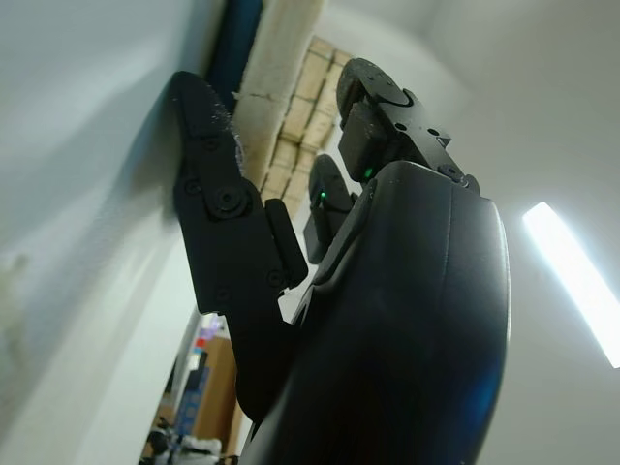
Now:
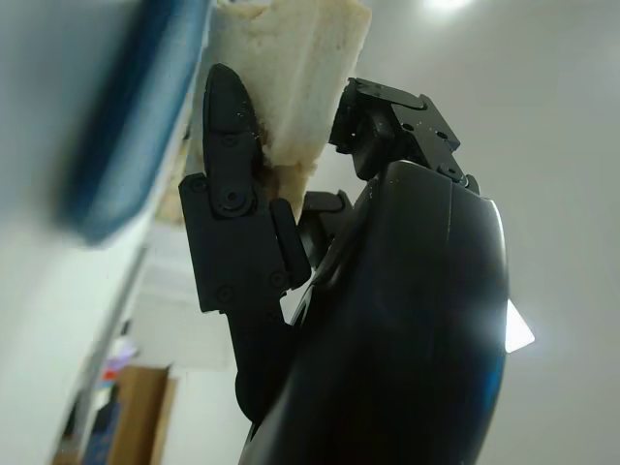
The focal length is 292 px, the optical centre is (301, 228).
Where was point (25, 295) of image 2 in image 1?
[150, 268]
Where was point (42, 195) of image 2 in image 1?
[164, 194]
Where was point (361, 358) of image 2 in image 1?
on the gripper
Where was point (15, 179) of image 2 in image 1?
[151, 184]
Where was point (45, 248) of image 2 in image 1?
[163, 233]
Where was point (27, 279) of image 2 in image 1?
[152, 256]
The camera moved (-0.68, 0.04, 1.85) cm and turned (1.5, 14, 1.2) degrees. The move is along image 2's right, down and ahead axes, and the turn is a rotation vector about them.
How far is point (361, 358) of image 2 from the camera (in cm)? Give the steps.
Match in image 1: it moves with the camera, so can't triangulate
Depth by eye ≈ 5.2 cm
